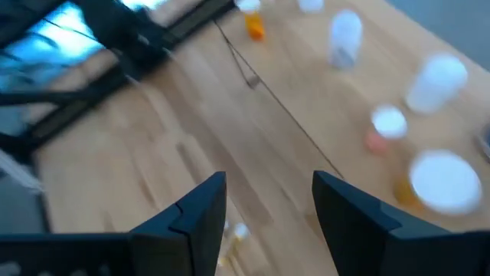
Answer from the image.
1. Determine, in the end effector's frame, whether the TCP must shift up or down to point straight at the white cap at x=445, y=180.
down
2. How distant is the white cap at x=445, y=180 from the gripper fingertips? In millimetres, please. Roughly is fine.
163
